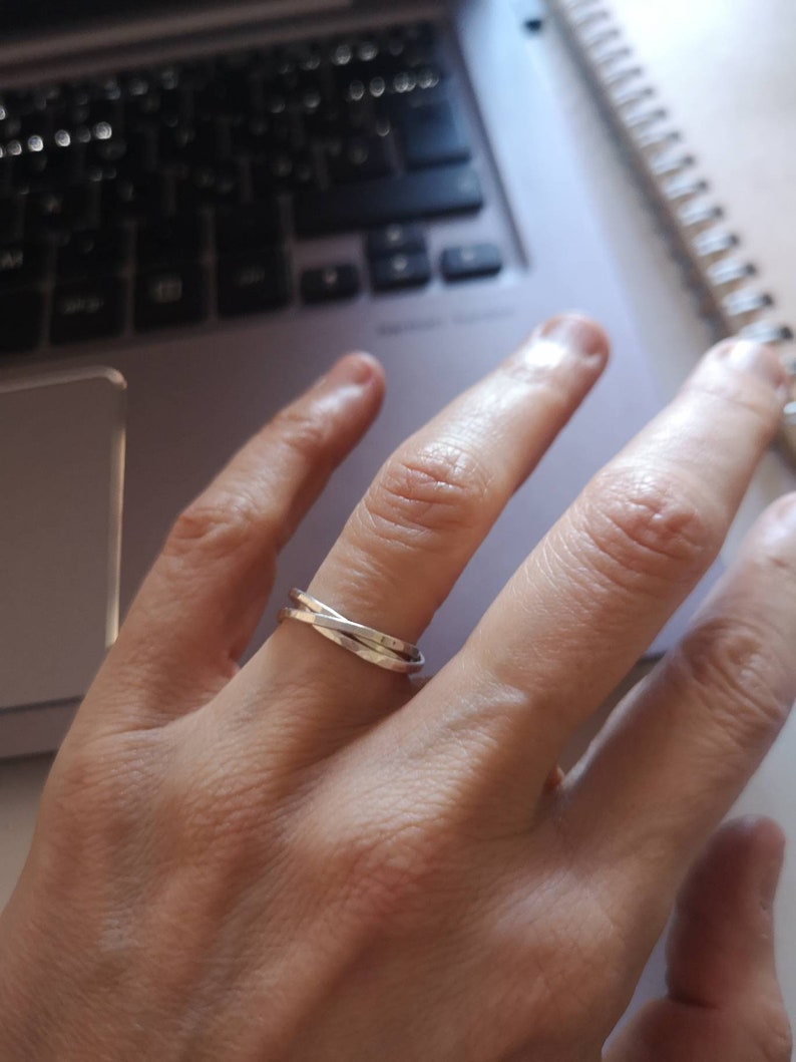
Query: distance camera the silver ring
Report lengths in inches. Don't use digits.
Result: six inches
Query: The silver ring, length end to end, in inches? Don't use digits.
Result: one inch
Query: How far apart are the black keyboard key at (390, 200) and the silver ring at (355, 635) in real space, point to point, in inches? Don't use digits.
Result: four inches
Query: Give the depth of the black keyboard key at (390, 200) relative to the camera. Report lengths in inches. Don't use digits.
Result: nine inches
